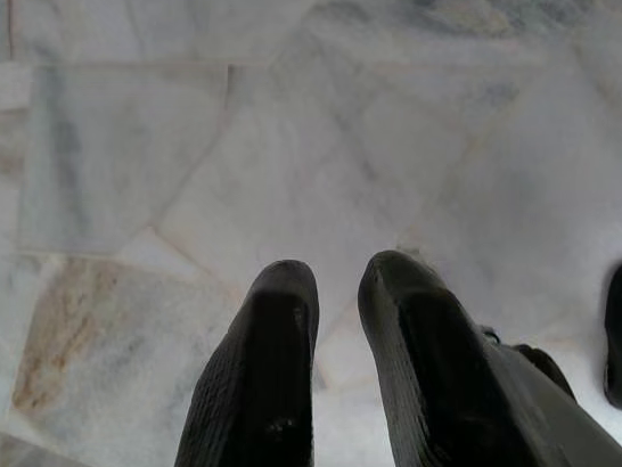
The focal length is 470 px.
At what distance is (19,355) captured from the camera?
0.778 meters

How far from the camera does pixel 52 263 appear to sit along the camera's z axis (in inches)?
30.62

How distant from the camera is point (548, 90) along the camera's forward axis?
65.9cm

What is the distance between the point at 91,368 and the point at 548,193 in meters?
0.757

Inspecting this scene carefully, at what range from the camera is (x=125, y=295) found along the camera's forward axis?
2.452ft

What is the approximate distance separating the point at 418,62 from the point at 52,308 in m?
0.714

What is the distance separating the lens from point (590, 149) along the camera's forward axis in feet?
2.115

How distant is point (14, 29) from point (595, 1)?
38.22 inches

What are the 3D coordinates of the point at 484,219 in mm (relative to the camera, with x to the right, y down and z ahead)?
(247, -20, 659)

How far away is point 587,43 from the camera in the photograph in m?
0.656

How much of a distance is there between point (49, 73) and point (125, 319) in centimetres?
47.0

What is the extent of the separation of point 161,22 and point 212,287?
456 mm

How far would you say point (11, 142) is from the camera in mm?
827

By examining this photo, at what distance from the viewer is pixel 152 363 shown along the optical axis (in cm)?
73.4

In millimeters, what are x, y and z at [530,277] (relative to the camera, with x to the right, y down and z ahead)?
(306, 61, 643)

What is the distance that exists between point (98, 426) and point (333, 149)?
589 mm

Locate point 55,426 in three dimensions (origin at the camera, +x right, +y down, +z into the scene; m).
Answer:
(-0.430, 0.325, 0.759)

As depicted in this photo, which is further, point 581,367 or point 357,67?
point 357,67

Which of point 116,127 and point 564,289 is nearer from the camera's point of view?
point 564,289

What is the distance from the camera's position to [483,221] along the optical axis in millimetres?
659

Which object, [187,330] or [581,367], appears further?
[187,330]
